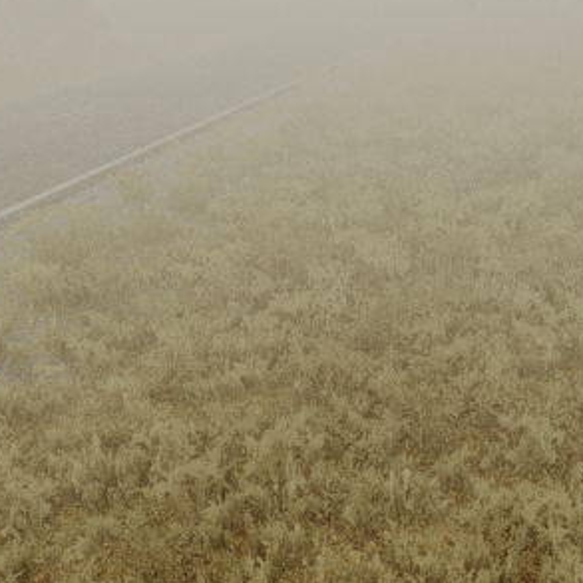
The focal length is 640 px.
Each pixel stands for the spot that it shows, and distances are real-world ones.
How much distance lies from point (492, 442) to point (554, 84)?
14524mm

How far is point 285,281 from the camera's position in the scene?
764 centimetres

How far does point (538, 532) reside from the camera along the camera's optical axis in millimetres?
4369

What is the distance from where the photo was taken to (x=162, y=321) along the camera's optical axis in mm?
7538

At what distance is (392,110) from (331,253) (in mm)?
7175

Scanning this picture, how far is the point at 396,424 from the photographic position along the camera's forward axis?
16.4 feet

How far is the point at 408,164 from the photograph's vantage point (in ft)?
37.2

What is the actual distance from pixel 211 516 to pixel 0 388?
2.48 m

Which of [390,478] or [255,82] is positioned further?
[255,82]

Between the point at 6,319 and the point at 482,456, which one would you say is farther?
the point at 6,319

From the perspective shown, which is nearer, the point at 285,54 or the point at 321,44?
the point at 285,54

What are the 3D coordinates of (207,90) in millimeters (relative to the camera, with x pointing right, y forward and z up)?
(-2337, 18455, 5859)

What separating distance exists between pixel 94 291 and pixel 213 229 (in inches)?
103

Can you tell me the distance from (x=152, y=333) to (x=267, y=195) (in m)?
3.54

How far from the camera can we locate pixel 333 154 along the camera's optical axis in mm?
12141

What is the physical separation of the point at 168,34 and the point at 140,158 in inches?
890

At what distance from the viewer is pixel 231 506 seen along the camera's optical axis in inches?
188

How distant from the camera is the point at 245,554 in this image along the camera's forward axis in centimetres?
452

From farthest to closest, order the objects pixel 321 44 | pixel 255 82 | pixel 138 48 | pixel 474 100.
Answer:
pixel 138 48
pixel 321 44
pixel 255 82
pixel 474 100

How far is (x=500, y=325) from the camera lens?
22.0 feet

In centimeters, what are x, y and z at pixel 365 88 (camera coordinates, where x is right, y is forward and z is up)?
(208, 1713, 562)

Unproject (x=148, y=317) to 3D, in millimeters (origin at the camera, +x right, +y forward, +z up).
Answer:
(-1522, 7165, -259)

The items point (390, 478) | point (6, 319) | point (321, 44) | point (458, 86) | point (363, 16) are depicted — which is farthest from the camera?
point (363, 16)
